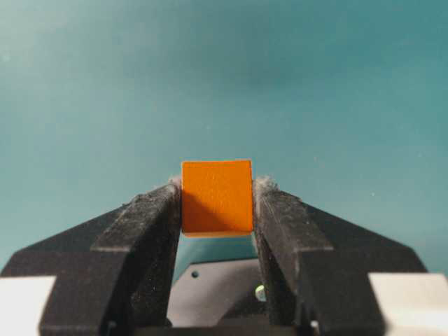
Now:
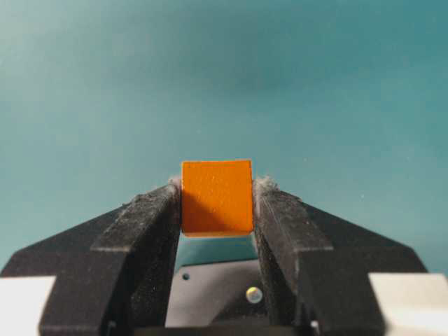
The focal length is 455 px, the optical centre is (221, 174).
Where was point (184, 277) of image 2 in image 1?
[193, 275]
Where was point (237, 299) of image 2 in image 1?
[246, 297]
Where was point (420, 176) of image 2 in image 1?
[427, 174]
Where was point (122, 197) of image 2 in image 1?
[131, 196]
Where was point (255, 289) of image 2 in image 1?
[263, 287]
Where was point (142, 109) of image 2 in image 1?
[149, 109]
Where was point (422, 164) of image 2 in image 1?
[429, 161]
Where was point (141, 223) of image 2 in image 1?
on the gripper
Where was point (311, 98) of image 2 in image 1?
[317, 96]
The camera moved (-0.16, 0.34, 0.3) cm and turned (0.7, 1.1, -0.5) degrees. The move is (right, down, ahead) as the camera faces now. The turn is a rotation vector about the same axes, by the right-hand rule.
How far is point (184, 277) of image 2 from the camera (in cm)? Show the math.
Match in image 1: (193, 275)
Lens distortion: small
Corrected for the turn = (193, 275) rotated by (-0.7, -1.1, 0.5) degrees = (183, 281)
Parallax in y = 281 - 277 = 4 px, too small to triangulate
Estimated depth ≈ 32.6 cm
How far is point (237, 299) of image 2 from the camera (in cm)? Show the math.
Match in image 1: (246, 297)
Lens distortion: small
Corrected for the turn = (246, 297) rotated by (-0.7, -1.1, 0.5) degrees = (236, 303)
Parallax in y = 303 - 299 = 4 px, too small to triangulate
Estimated depth ≈ 32.7 cm
